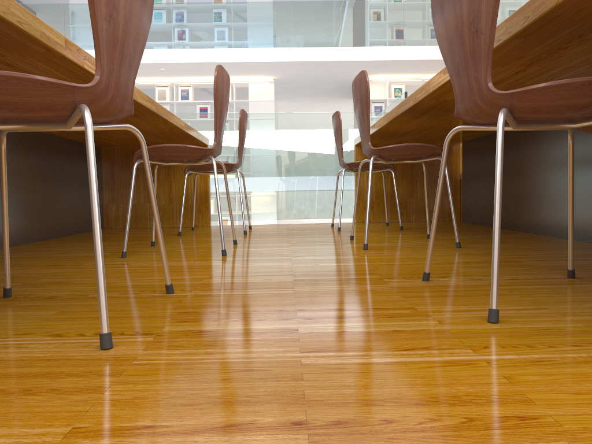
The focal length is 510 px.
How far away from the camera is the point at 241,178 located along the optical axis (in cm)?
367

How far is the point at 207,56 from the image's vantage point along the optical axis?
8.17 m

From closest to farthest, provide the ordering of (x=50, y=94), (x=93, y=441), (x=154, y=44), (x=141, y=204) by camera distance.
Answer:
(x=93, y=441)
(x=50, y=94)
(x=141, y=204)
(x=154, y=44)

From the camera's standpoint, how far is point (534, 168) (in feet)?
8.30

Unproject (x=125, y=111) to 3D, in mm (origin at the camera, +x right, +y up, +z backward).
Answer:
(-332, 214, -997)

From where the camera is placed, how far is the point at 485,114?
3.35 ft

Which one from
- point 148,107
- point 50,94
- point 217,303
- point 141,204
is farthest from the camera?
point 141,204

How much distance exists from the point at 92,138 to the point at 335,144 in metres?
3.04

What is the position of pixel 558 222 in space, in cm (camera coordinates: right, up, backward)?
(119, 0, -232)

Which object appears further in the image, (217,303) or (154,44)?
(154,44)

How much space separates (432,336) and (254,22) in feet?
27.1

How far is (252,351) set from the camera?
72 centimetres

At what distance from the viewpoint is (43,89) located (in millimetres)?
763

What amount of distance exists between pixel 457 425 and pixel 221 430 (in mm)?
220

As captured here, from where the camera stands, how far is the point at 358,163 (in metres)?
2.95

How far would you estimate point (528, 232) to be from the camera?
2.60 metres

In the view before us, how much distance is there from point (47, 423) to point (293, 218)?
3235 millimetres

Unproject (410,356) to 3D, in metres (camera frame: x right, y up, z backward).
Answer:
(0.15, -0.18, -0.68)

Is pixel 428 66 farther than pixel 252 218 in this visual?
Yes

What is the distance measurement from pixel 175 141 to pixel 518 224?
6.79 ft

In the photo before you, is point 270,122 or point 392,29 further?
point 392,29

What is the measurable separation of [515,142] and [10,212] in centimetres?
253

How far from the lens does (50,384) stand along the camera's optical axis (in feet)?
1.97
